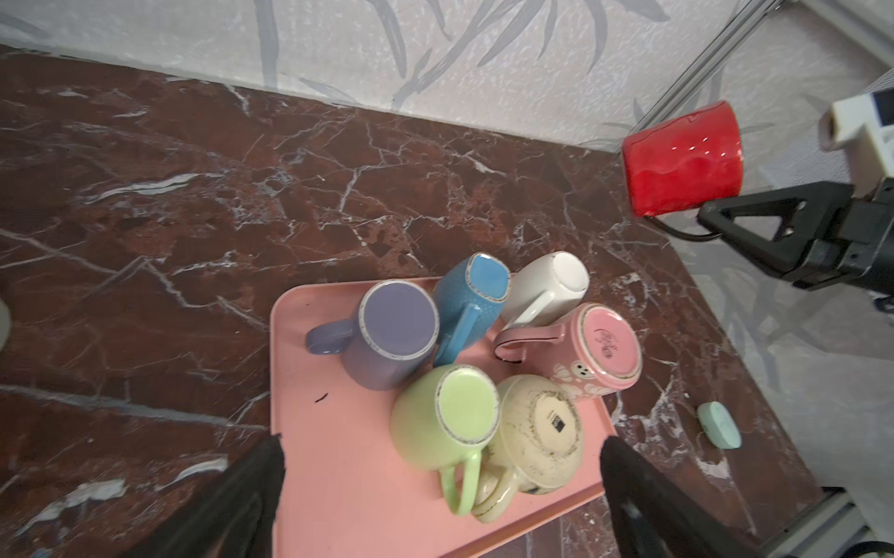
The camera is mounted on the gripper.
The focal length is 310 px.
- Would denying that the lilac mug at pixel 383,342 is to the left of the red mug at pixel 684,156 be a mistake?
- yes
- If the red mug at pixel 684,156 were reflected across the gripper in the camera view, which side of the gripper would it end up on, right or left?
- left
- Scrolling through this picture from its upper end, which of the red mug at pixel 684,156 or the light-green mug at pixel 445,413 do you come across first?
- the red mug
